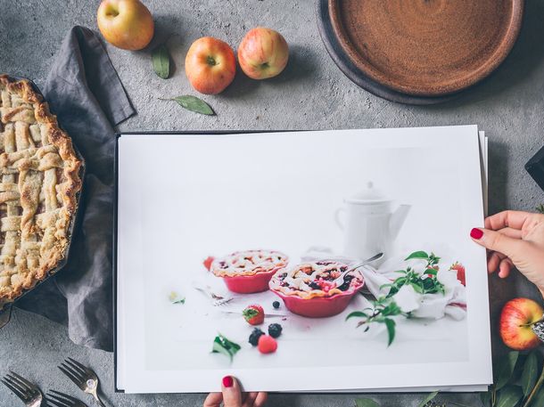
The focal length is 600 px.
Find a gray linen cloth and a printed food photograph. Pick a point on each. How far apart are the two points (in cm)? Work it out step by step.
Gray linen cloth: at (92, 235), depth ~ 70.0 cm
Printed food photograph: at (300, 253), depth ~ 71.0 cm
Offset across the image ~ 24.3 cm
Depth offset = 71.0 - 70.0 = 1.0 cm
Straight-line distance = sqrt(offset across the image**2 + depth offset**2) = sqrt(24.3**2 + 1.0**2) = 24.3 cm
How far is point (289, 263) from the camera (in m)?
0.71
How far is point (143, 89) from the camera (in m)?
0.73
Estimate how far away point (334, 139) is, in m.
0.71
